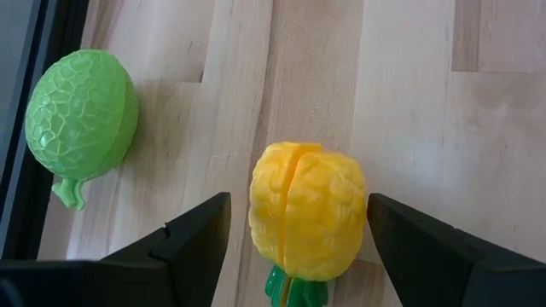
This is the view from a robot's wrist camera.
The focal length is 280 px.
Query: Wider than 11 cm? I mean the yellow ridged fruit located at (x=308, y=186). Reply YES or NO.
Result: NO
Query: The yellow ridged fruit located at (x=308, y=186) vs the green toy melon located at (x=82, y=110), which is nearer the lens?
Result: The yellow ridged fruit
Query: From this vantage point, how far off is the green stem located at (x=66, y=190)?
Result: 14 cm
